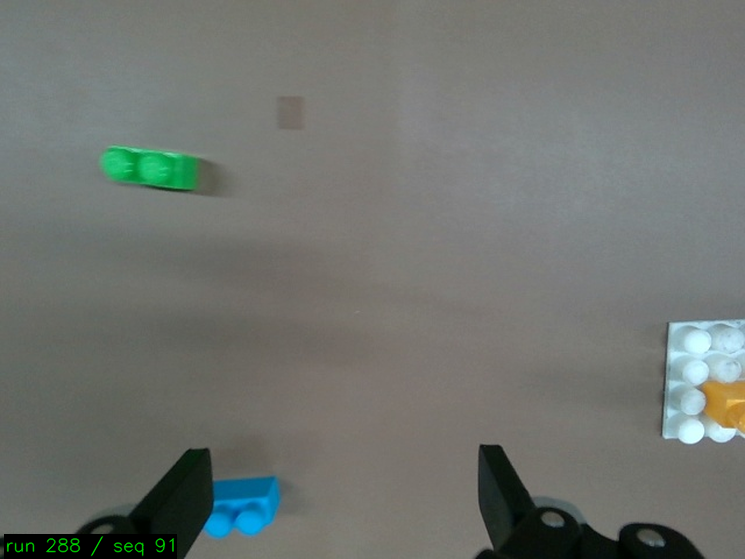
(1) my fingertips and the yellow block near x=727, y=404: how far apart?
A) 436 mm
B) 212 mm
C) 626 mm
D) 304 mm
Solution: A)
